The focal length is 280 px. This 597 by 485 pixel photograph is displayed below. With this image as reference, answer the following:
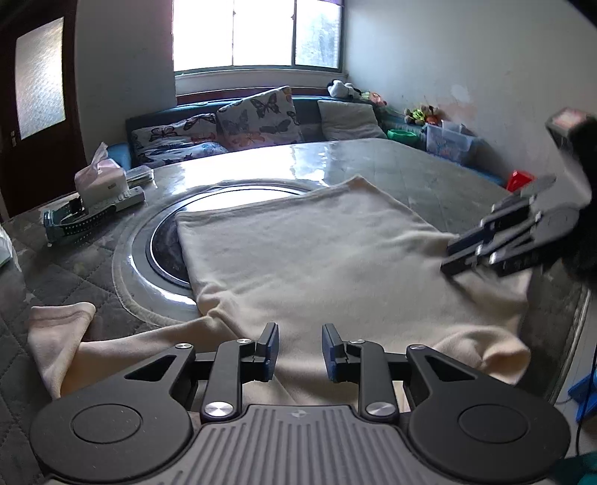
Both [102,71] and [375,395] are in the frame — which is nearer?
[375,395]

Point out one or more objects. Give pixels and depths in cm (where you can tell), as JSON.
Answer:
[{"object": "window", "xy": [258, 33]}, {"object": "table", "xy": [392, 164], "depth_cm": 56.2}, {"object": "sofa", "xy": [207, 110], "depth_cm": 174.1}, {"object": "shirt", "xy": [298, 261], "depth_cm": 26.5}]

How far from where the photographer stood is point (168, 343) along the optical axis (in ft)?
0.54

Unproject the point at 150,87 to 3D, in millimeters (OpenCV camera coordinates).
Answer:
(-1097, -1288, 1514)

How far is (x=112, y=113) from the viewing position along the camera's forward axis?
4.720 feet

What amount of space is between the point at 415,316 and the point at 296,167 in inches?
15.36

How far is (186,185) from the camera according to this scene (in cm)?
43.6

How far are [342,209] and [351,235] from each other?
0.226 ft

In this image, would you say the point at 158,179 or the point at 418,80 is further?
the point at 418,80

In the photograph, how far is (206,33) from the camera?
1.94 metres

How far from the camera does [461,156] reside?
5.852 feet

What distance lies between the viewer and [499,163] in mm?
1712

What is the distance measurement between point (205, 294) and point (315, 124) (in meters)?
2.33

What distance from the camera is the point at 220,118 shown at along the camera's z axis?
175.6 cm

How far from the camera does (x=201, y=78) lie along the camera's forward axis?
6.866ft

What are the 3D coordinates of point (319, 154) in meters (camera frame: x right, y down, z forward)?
(0.045, -0.248, 0.599)

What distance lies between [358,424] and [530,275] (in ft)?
1.10

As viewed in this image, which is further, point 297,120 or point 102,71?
point 297,120
